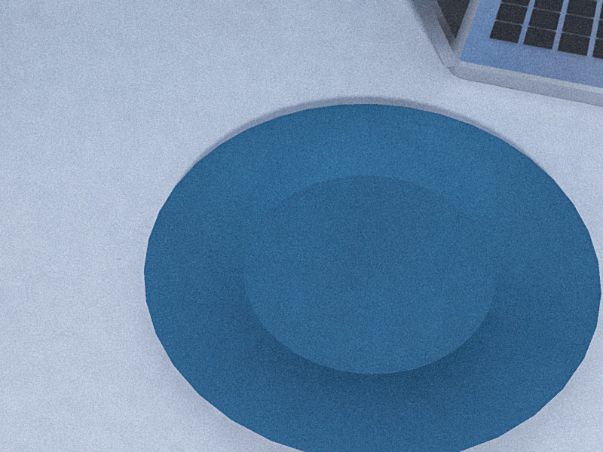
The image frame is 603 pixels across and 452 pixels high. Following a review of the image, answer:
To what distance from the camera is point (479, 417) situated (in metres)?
0.304

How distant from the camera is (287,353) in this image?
0.333 m

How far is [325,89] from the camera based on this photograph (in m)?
0.451

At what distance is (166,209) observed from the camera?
0.375 metres

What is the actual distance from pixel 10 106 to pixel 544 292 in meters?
0.299

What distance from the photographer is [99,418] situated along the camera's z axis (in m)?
0.321

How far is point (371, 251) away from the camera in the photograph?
0.369m

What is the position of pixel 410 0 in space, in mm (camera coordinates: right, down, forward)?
(68, -142, 507)

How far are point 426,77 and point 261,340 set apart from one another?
0.199 meters

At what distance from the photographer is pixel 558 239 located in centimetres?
36.0

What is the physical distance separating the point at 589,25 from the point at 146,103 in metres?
0.256

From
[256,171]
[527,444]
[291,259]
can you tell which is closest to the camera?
[527,444]

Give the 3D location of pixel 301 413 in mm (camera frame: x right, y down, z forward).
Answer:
(0, 71, 307)

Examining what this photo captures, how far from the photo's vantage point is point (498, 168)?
39.1 cm

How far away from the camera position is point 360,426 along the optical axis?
0.303 meters

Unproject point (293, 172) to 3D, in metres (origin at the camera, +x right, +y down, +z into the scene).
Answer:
(-0.004, -0.027, 0.398)

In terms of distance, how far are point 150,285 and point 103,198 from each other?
74 millimetres

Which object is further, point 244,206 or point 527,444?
point 244,206

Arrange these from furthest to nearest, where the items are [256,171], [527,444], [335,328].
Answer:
[256,171] > [335,328] > [527,444]

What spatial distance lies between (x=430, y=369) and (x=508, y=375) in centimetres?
3.1

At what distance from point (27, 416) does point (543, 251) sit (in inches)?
9.00

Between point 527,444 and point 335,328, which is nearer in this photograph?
point 527,444

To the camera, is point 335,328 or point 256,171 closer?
point 335,328
